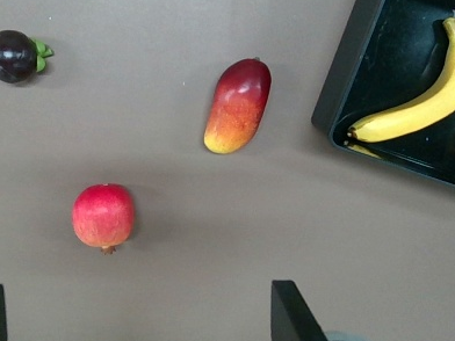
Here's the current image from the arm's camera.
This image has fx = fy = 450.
How much does the wrist need to advance for the fingertips to be even with the elongated red fruit located at [242, 91] (millimetres)? A rough figure will do. Tell me briefly.
=> It's 364 mm.
Move the jaws to point at the elongated red fruit located at [242, 91]: how far each way (millimetres)? A rough figure will do. Tell me briefly.
=> 93 mm to the right and 67 mm up, then it's aligned.
